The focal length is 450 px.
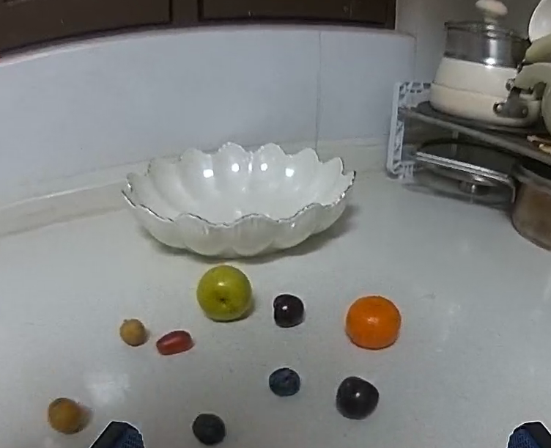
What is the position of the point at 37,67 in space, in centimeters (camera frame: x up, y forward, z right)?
(22.8, 54.5, -33.5)

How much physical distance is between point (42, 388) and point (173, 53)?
47.7 cm

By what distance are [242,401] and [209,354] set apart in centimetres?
6.1

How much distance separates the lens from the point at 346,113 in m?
0.75

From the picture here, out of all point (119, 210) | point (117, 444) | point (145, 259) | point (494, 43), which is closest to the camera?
point (117, 444)

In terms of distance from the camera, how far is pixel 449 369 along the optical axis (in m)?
0.33

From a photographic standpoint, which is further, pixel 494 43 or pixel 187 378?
pixel 494 43

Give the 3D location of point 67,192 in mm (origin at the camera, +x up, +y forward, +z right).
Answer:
(54, 618, -306)

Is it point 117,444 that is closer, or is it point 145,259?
point 117,444

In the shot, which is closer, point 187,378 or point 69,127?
point 187,378

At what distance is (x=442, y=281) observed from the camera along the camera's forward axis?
45.2 cm

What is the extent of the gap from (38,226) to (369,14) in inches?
25.88

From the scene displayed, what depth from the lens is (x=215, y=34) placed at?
621mm

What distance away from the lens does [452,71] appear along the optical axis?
600 millimetres

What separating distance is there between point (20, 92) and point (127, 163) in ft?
0.66

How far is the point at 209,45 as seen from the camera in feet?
2.05

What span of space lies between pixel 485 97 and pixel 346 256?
0.31m

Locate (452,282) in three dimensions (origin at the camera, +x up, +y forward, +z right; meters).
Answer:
(-0.059, 0.448, 0.186)

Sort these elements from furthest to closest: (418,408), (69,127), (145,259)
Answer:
(69,127) → (145,259) → (418,408)

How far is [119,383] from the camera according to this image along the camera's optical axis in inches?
12.71

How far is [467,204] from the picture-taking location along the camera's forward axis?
0.66 m

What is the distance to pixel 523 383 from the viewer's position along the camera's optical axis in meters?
0.30

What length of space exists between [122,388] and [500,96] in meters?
0.58
